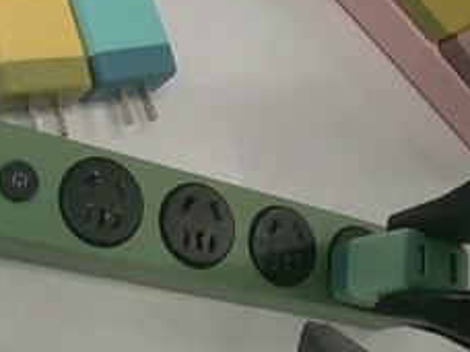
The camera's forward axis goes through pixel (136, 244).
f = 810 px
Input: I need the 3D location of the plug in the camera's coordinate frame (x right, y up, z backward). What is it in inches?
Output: (3.9, -0.4, -13.6)
